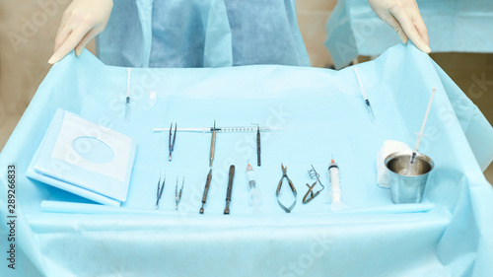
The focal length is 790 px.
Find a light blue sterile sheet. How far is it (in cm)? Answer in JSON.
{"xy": [84, 159], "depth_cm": 109.5}
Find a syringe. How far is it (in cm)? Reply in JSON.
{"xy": [223, 129], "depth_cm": 122.4}
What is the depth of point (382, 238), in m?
0.99
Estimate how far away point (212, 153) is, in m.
1.17
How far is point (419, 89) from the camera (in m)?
1.19
